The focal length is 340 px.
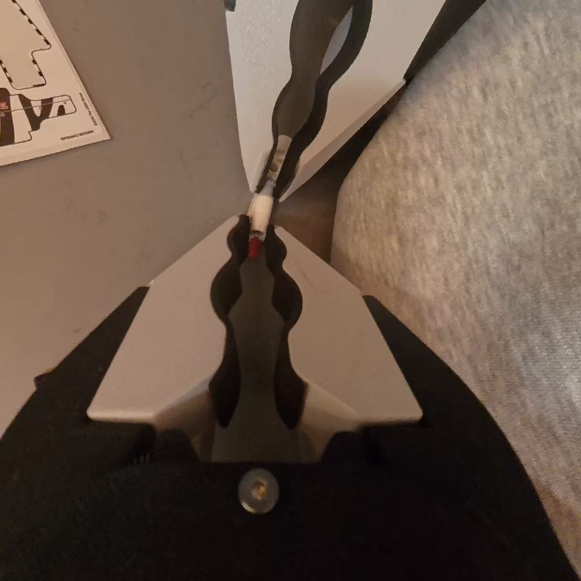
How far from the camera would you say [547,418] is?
101 mm

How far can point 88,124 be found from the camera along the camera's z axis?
0.420 feet

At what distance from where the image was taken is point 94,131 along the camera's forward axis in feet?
0.422

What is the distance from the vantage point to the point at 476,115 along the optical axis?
0.370ft

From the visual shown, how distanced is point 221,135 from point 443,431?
0.145m

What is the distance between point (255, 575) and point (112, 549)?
0.75 inches

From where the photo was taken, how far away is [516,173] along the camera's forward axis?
0.107 metres

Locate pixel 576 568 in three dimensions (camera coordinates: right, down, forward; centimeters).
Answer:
(6.9, 6.6, 9.5)

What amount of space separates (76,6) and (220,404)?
182 millimetres

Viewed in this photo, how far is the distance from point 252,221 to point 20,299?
0.298 feet

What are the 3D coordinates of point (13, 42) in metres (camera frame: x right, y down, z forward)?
(-0.114, -0.103, 0.120)

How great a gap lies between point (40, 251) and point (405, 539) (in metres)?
0.137

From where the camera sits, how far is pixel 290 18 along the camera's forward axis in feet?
0.309

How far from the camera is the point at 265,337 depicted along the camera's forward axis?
0.148 meters

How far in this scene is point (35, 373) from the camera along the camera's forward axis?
0.372 feet

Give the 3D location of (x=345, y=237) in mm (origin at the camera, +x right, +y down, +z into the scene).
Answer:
(21, -22, 135)

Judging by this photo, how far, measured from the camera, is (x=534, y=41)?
0.105 meters

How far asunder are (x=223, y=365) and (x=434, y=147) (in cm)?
10.4
